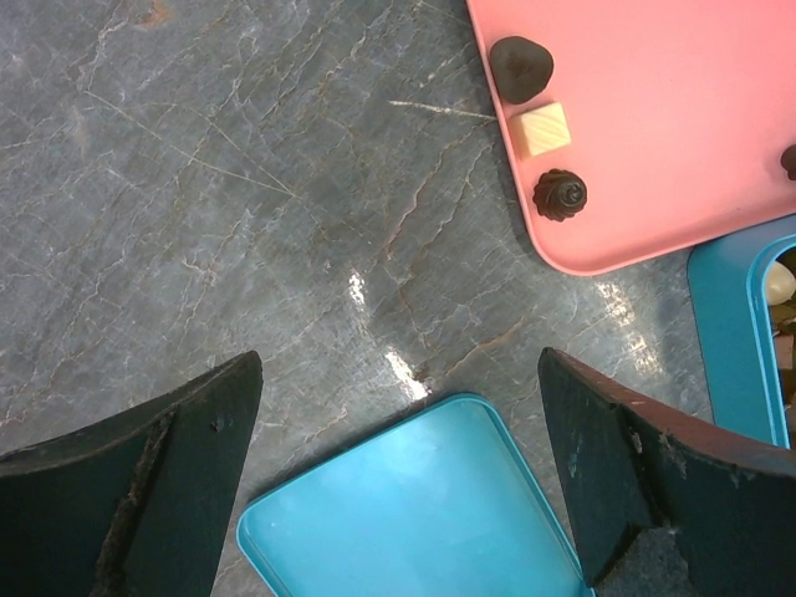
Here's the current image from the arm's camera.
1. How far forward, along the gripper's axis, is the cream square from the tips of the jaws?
0.156 m
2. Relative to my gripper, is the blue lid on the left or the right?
right
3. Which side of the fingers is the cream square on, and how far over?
right: 0.078 m
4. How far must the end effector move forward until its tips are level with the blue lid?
0.016 m
